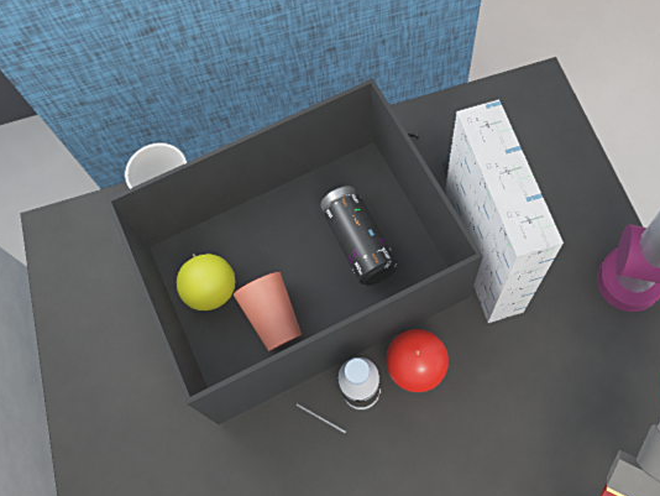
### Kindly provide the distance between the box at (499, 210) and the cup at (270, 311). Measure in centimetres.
35.8 cm.

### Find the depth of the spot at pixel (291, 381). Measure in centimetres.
101.3 cm.

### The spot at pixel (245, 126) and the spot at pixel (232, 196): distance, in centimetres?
62.1 cm.

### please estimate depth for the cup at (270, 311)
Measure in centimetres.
101.7 cm.

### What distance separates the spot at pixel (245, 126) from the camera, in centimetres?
170.4 cm.

